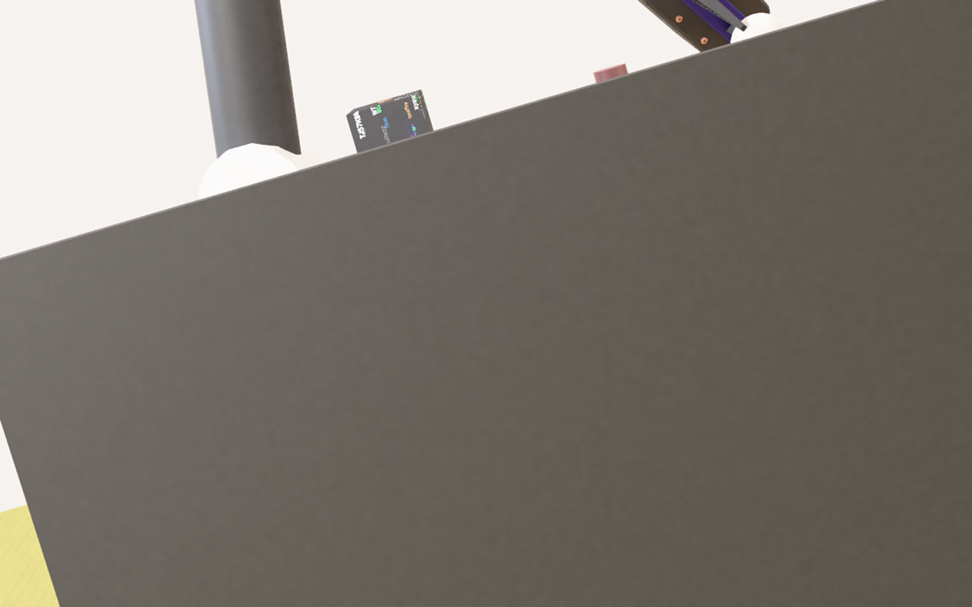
Q1. Would the spot at pixel x=285, y=99 be more than 100 centimetres from the camera in this shot? Yes or no?
A1. Yes

Q2. Would the spot at pixel x=623, y=70 be more than 100 centimetres from the camera in this shot? Yes or no?
A2. Yes

Q3. Would the spot at pixel x=372, y=146 be more than 100 centimetres from the camera in this shot? Yes or no?
A3. Yes

Q4. Would the spot at pixel x=231, y=170 be more than 100 centimetres from the camera in this shot? Yes or no?
A4. Yes

Q5. Would the spot at pixel x=888, y=290 be more than 86 centimetres from the camera in this shot? Yes or no?
A5. Yes

Q6. Would the spot at pixel x=757, y=432 be more than 100 centimetres from the camera in this shot? Yes or no?
A6. Yes

Q7. What's the range from the camera to the spot at pixel x=77, y=510?
A7. 162 centimetres

Q8. How far are the spot at pixel x=623, y=70 and the spot at pixel x=231, y=170 from each other?
A8. 57 centimetres

